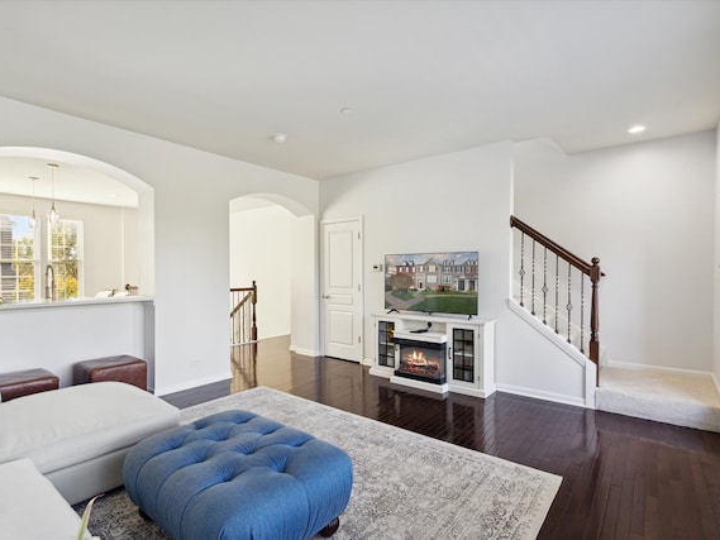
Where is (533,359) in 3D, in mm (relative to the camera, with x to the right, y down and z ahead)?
(1915, 996, 4410)

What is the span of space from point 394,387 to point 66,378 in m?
3.47

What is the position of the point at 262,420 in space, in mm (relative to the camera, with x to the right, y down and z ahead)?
(-621, 957, 2474)

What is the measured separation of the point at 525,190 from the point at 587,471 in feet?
12.8

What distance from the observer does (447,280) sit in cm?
494

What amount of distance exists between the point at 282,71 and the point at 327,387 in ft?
11.1

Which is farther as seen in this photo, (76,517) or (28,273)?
(28,273)

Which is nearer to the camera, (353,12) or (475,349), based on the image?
(353,12)

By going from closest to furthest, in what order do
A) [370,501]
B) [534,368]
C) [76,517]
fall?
[76,517] → [370,501] → [534,368]

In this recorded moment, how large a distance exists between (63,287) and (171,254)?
17.6 ft

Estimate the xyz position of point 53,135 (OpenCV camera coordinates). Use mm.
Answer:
(-2837, -1241, 3545)

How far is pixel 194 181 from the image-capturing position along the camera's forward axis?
15.4ft

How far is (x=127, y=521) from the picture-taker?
2147 millimetres

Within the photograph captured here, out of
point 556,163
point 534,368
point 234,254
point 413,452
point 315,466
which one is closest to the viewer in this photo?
point 315,466

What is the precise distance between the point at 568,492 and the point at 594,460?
584mm

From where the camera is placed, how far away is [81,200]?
26.3ft

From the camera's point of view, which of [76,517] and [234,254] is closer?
[76,517]

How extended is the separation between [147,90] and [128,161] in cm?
123

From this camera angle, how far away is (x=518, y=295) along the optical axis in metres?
5.65

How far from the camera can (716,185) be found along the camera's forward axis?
4209 mm

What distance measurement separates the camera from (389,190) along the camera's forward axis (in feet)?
18.4

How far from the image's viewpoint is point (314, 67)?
283 centimetres

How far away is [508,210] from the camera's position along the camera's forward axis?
15.1ft
